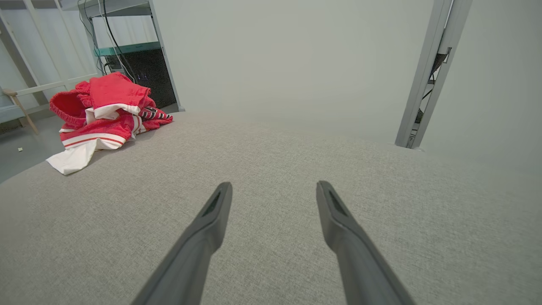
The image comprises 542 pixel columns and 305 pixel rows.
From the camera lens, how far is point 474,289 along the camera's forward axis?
0.495 ft

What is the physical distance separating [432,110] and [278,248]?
55.8 cm

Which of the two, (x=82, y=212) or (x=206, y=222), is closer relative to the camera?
(x=206, y=222)

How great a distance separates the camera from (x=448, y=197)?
23.8 cm

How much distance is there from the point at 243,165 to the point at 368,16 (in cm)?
48.1

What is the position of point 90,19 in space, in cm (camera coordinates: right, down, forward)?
(-104.4, -77.4, 117.7)

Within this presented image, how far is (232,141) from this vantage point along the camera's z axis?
0.378 m

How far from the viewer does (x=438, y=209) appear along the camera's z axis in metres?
0.221

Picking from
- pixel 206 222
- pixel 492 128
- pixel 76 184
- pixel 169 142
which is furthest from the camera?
pixel 492 128

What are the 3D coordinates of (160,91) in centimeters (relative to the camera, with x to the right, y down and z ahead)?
(-80.0, -43.9, 153.0)

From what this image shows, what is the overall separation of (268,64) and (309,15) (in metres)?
0.187

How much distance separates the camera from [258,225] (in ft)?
0.696

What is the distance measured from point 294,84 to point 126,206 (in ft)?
1.859

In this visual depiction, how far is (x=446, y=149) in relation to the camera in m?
0.545

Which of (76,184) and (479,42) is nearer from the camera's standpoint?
(76,184)

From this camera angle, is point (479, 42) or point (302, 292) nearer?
point (302, 292)

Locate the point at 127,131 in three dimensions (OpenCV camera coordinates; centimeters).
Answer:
(-26.8, -3.9, 39.2)

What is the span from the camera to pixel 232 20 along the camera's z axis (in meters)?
0.683

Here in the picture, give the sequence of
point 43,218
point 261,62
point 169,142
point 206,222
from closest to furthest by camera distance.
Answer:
point 206,222, point 43,218, point 169,142, point 261,62

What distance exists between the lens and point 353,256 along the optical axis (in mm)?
67

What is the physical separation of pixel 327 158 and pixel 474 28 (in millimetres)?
443

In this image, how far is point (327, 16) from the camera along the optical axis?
1.768 ft

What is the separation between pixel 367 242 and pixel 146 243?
21.4 cm
